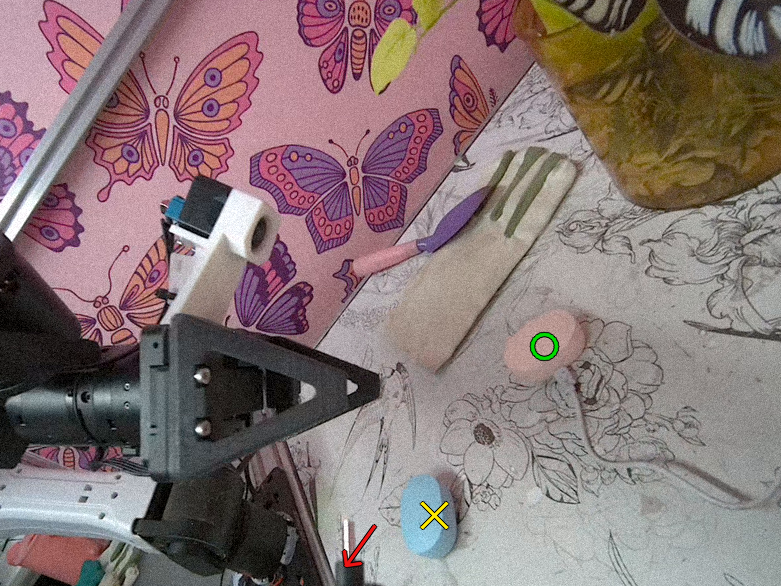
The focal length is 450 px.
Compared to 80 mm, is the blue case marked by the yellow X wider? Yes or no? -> No
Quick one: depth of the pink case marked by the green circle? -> 341 mm.
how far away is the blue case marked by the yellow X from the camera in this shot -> The depth is 340 mm.
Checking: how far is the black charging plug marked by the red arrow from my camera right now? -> The camera is 94 mm from the black charging plug marked by the red arrow.
